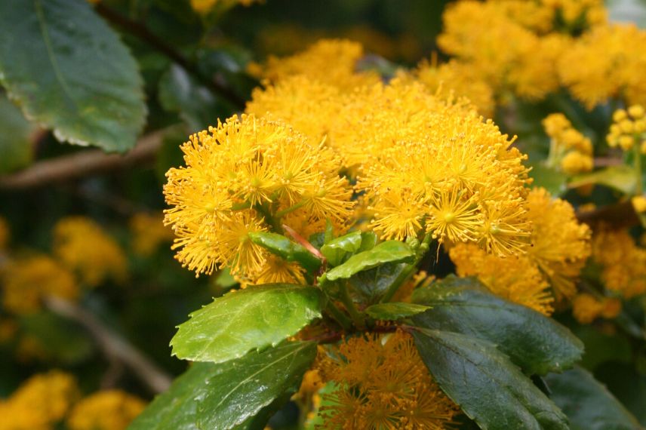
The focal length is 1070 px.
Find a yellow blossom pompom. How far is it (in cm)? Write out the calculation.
Position in the image: (248, 192)
Edge pixels: (173, 225), (333, 155)
Size in pixels = √((333 − 173)² + (225 − 155)²) = 175 px
Real size ≈ 3.6 cm
Depth = focal length × real size / size in pixels = 1070 × 3.6 / 175 = 22.0 cm
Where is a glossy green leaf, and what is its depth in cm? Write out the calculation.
Position in the image: (498, 324)
Edge pixels: (416, 290), (579, 357)
Size in pixels = √((579 − 416)² + (357 − 290)²) = 176 px
Real size ≈ 3.9 cm
Depth = focal length × real size / size in pixels = 1070 × 3.9 / 176 = 23.7 cm
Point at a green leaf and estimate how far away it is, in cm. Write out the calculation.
Position in the image: (231, 389)
Edge pixels: (128, 427), (315, 353)
Size in pixels = √((315 − 128)² + (427 − 353)²) = 201 px
Real size ≈ 4.3 cm
Depth = focal length × real size / size in pixels = 1070 × 4.3 / 201 = 22.9 cm
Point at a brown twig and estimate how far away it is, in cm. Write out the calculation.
Position in the image: (168, 53)
Edge pixels: (96, 4), (244, 105)
Size in pixels = √((244 − 96)² + (105 − 4)²) = 179 px
Real size ≈ 5.9 cm
Depth = focal length × real size / size in pixels = 1070 × 5.9 / 179 = 35.3 cm
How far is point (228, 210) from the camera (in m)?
0.22
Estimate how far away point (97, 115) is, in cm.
30.3
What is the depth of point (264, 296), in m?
0.21
